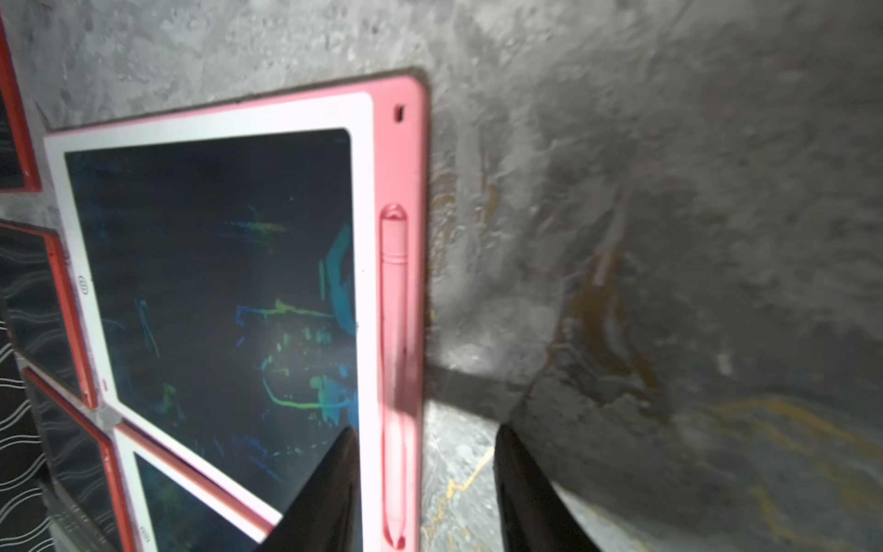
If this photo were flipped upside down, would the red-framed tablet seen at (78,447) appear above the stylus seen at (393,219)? yes
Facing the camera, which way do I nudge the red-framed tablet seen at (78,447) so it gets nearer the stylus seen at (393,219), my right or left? left
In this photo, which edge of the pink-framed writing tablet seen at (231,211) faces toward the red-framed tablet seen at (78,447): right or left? left
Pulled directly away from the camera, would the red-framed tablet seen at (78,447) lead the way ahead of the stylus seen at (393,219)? yes
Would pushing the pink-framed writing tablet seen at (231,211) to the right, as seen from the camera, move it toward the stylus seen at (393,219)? yes
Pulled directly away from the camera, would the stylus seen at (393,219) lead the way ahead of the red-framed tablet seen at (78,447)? no
